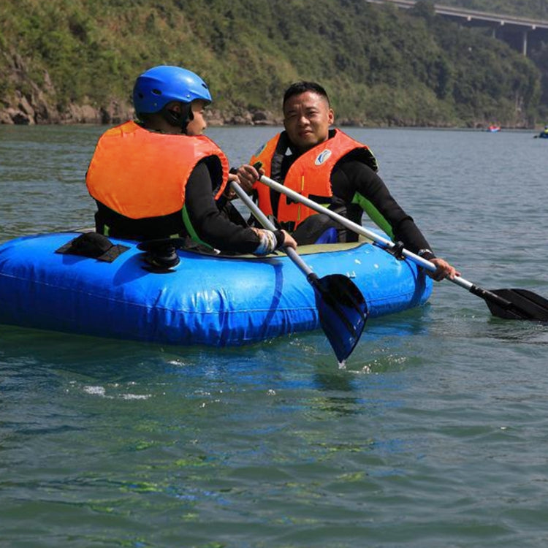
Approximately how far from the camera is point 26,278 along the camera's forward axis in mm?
6414

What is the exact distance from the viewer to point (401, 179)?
26047 millimetres

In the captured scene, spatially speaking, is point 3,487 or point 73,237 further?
point 73,237

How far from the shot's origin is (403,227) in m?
7.63

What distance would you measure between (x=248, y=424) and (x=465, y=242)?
8330 mm

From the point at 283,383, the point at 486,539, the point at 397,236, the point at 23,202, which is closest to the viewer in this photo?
the point at 486,539

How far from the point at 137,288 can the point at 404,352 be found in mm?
1691

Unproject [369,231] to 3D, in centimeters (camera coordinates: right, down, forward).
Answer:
(65, -29, 747)

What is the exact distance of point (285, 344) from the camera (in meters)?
6.68

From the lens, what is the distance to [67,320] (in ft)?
21.0

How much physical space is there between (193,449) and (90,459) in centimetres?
45

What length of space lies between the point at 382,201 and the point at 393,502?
3.74 m

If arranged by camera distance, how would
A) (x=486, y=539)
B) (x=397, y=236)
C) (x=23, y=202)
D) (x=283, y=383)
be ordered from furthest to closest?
(x=23, y=202)
(x=397, y=236)
(x=283, y=383)
(x=486, y=539)

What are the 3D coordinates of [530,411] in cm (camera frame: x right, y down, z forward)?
(129, 69, 550)

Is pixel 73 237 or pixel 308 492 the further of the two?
pixel 73 237

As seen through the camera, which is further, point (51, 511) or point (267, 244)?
point (267, 244)

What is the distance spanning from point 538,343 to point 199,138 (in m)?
2.59

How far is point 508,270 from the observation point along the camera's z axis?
1057 centimetres

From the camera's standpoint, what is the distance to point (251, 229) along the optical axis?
648cm

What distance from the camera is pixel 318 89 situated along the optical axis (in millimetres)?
7727

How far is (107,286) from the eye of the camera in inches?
246

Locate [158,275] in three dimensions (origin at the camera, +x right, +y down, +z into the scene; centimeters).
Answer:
(-66, 1, 629)

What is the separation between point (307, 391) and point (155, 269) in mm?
1225
